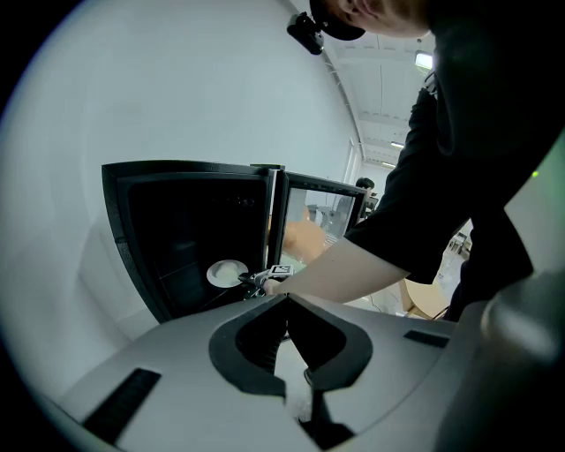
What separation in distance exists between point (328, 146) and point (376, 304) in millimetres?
2224

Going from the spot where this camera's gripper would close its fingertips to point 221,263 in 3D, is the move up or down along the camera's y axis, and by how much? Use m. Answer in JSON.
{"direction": "down", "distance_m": 0.093}

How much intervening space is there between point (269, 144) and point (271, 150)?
5.6 cm

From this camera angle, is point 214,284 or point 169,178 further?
point 214,284

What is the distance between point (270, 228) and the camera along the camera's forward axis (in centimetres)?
42.0

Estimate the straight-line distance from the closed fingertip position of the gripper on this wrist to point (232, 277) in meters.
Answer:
0.409

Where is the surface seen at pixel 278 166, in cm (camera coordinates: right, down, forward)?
(-1.4, -16.6, 34.9)

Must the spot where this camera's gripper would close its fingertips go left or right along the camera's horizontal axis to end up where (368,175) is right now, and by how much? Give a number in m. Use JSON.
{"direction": "right", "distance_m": 3.240}

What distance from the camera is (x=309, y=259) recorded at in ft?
2.704

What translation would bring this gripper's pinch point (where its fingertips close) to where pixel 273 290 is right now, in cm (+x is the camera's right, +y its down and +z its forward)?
(-3.3, 10.2, 19.9)

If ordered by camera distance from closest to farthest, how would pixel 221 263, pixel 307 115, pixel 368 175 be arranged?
pixel 221 263 → pixel 307 115 → pixel 368 175

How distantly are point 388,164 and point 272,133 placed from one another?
5193 millimetres

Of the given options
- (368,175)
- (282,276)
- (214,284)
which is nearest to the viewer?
(282,276)

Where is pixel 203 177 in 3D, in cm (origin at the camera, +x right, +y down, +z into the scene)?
(-15.2, -9.5, 22.4)

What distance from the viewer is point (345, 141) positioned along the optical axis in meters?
2.381

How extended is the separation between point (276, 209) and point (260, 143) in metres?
0.823

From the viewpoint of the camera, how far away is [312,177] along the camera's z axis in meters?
0.384

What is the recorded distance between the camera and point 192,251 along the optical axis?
0.523 metres

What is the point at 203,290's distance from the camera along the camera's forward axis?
41.7 centimetres

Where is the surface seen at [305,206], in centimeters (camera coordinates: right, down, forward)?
(8.3, -7.7, 49.1)

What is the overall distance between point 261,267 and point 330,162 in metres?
2.205

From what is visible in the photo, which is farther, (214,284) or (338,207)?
(338,207)

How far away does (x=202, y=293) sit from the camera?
40.3cm

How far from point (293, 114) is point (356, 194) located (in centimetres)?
111.9

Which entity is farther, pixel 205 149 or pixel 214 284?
pixel 205 149

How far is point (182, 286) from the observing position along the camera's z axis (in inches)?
15.88

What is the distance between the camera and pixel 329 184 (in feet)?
1.378
